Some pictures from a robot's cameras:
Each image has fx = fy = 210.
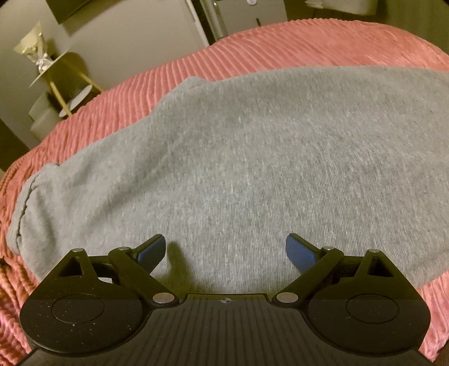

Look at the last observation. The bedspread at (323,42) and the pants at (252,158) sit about 11.4 inches from each other.
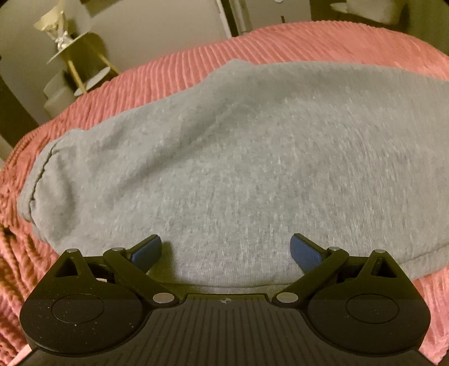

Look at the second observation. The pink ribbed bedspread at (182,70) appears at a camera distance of 12.7 inches.
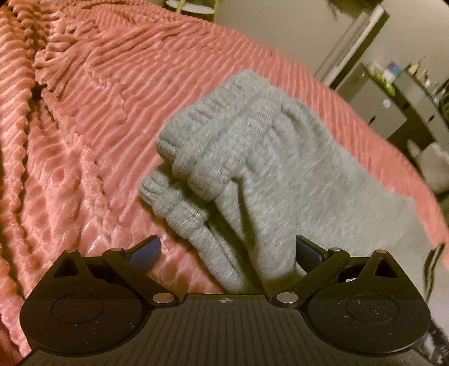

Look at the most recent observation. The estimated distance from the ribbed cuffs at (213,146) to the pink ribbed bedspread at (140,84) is 6.1 inches.
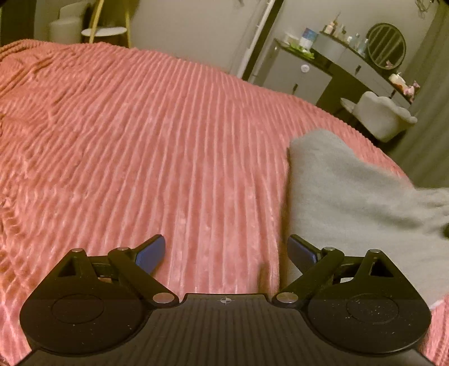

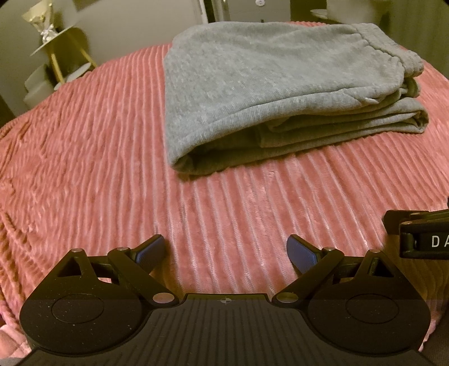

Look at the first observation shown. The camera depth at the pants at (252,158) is 7.7 inches.
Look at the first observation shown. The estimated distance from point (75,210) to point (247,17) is 51.5 inches.
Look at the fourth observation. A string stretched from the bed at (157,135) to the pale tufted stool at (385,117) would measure 55.9 inches.
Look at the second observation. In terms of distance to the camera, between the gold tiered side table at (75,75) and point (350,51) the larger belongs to the gold tiered side table at (75,75).
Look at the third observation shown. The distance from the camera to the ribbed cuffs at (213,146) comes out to 4.6 inches.
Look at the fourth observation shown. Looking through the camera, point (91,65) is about 11.8 inches away.
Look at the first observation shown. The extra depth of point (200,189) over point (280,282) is 2.3 inches.
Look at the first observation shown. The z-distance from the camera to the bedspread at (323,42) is 11.1 inches.
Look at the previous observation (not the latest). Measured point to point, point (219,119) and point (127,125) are 5.2 inches apart.
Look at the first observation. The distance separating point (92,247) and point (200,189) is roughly 5.3 inches.
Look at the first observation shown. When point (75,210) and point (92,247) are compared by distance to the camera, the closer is point (92,247).
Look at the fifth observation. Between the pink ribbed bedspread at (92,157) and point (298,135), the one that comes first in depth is point (298,135).
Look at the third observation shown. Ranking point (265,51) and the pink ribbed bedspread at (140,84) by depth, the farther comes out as point (265,51).
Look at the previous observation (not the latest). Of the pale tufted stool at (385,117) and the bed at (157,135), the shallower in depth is the bed.
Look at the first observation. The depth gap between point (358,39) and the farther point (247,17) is 26.5 inches.
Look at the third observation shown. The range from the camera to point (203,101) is 5.1 inches.
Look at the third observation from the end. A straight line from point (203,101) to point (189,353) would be 5.2 inches long.
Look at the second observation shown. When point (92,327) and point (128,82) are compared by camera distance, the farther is point (128,82).
